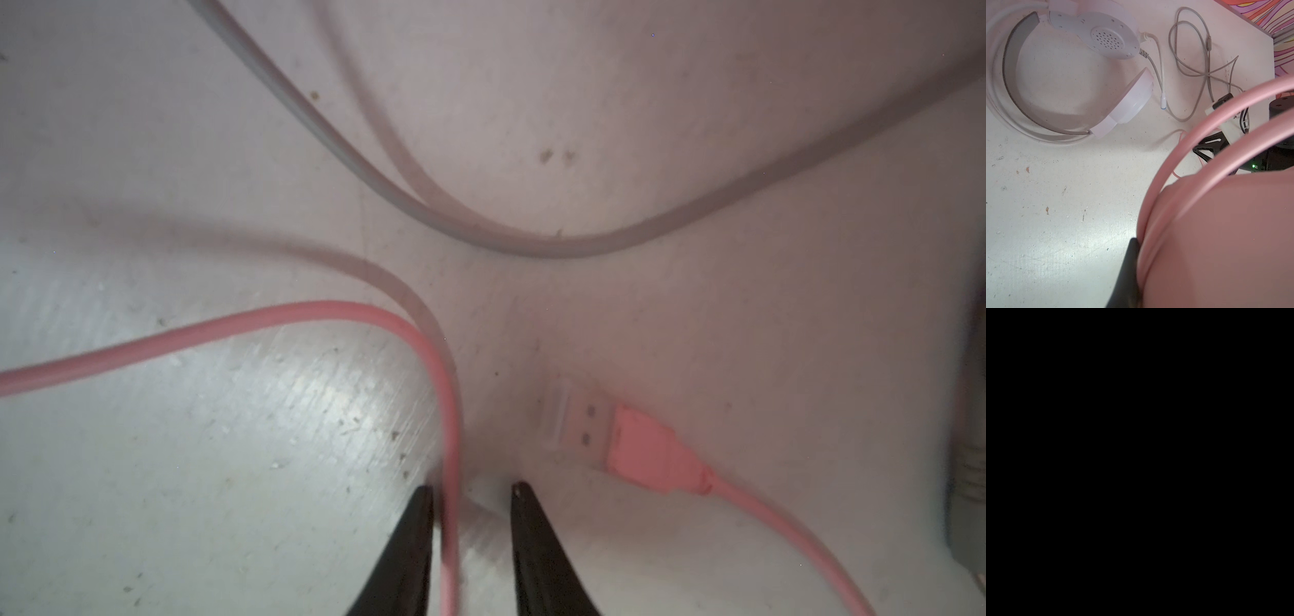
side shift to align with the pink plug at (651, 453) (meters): 0.049 to the right
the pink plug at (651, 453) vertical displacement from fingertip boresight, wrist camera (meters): 0.013 up
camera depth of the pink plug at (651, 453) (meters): 0.092
